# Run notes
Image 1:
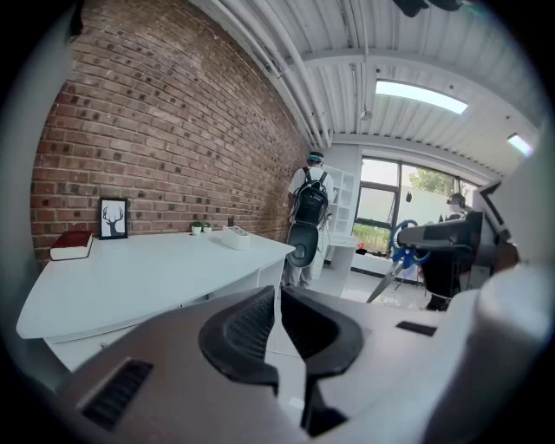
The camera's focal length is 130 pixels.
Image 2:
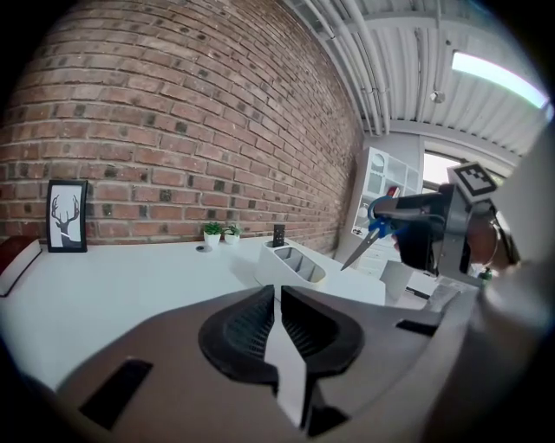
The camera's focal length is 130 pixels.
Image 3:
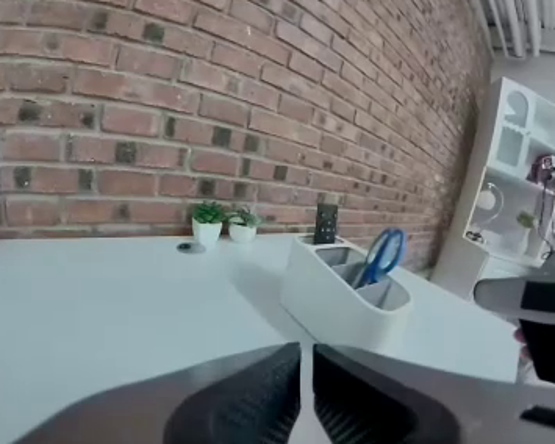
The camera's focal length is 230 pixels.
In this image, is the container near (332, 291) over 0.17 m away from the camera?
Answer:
Yes
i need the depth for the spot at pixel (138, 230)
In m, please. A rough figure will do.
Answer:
0.5 m
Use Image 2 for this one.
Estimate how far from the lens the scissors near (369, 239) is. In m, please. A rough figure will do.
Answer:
0.2 m
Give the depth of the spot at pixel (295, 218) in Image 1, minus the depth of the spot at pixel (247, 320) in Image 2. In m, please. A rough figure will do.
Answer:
1.3 m
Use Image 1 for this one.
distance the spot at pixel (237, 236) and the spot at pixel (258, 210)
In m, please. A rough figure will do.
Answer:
0.9 m
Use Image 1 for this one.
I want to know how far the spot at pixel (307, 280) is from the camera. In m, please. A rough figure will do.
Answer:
1.7 m
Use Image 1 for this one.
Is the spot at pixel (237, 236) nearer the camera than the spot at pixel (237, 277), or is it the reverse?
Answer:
The spot at pixel (237, 277)
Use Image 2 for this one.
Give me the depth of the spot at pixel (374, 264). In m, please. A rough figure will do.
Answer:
1.3 m
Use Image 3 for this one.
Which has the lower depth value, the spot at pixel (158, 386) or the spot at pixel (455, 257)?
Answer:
The spot at pixel (158, 386)
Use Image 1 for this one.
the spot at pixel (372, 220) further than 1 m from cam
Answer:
Yes
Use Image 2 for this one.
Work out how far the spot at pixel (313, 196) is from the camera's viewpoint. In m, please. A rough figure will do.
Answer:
1.1 m
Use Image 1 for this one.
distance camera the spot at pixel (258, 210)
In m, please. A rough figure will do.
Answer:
1.5 m
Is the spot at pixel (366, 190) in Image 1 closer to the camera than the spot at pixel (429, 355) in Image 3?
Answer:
No
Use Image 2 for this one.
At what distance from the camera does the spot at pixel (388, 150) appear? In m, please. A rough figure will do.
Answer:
1.9 m
